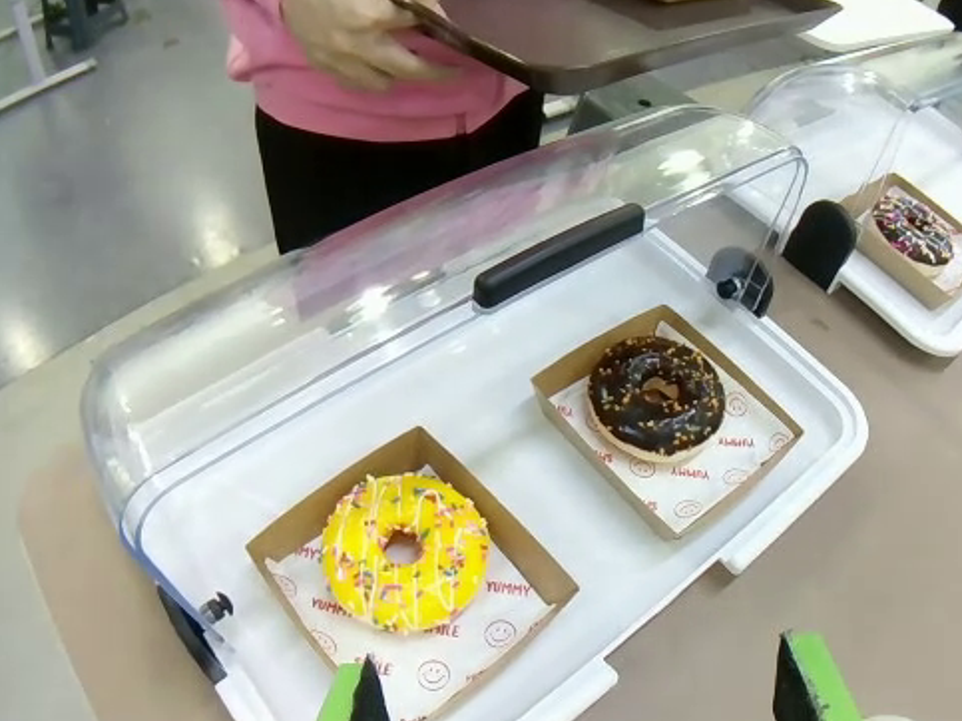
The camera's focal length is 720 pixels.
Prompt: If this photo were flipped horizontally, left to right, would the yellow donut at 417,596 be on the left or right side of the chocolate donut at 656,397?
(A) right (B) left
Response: A

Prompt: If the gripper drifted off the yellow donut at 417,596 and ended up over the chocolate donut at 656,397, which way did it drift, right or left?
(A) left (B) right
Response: B

